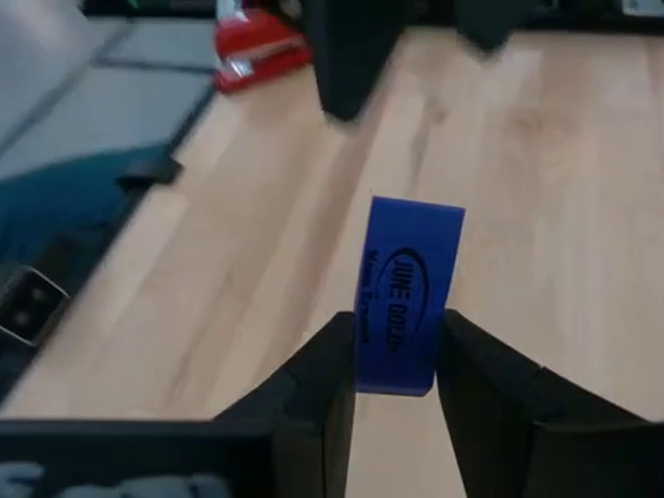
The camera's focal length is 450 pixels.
* **sensor-to-spot at pixel (594,264) distance:** 29.8 cm
* **line length the spot at pixel (558,26) to the small blue eraser seen at (404,299):** 48.9 cm
* **the spot at pixel (594,264) → the spot at pixel (202,299) length:** 27.7 cm
* **more remote of the spot at pixel (613,374) and the small blue eraser seen at (404,299):** The spot at pixel (613,374)
* **more distant of the spot at pixel (497,399) / the spot at pixel (202,299):** The spot at pixel (202,299)
